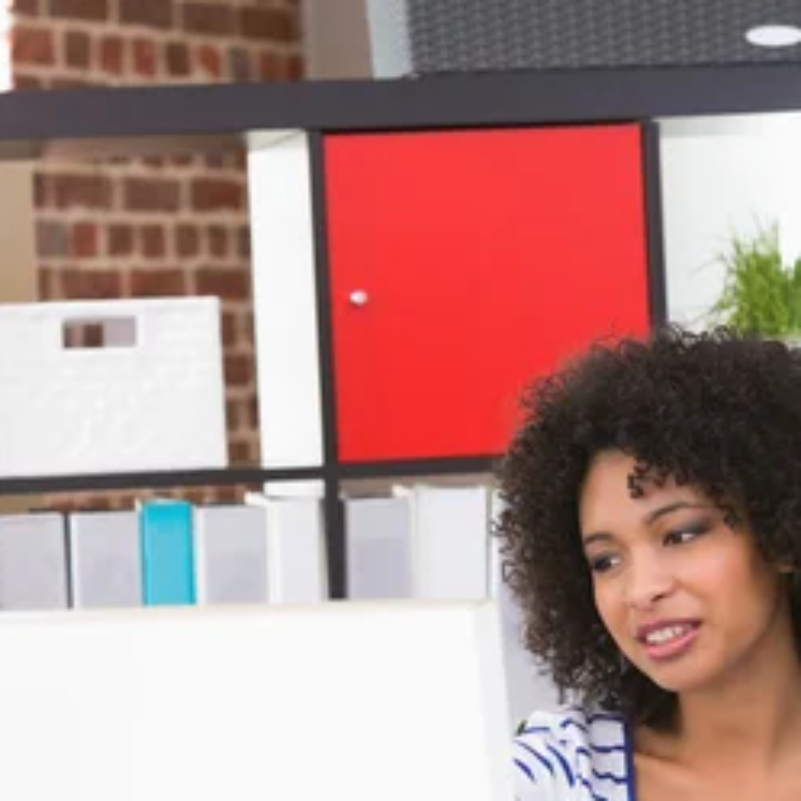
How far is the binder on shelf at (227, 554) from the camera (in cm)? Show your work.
Edges: (232, 505), (232, 604)
Actual size: about 12.0 cm
Apparent size = 604 - 505 = 99 px
Focal length: about 2550 px
Depth = focal length * actual size / apparent size = 2550 * 12.0 / 99 = 309.1 cm
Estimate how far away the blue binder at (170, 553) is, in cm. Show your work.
Edges: (166, 499), (168, 606)
Actual size: about 12.8 cm
Apparent size = sqrt((168 - 166)^2 + (606 - 499)^2) = 107 px
Depth = focal length * actual size / apparent size = 2550 * 12.8 / 107 = 305.0 cm
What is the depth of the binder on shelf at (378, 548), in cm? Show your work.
Edges: (377, 496), (379, 599)
Actual size: about 12.7 cm
Apparent size = sqrt((379 - 377)^2 + (599 - 496)^2) = 103 px
Depth = focal length * actual size / apparent size = 2550 * 12.7 / 103 = 314.4 cm
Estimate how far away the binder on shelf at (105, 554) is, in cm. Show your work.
Edges: (105, 512), (105, 608)
Actual size: about 11.6 cm
Apparent size = 608 - 512 = 96 px
Depth = focal length * actual size / apparent size = 2550 * 11.6 / 96 = 308.1 cm
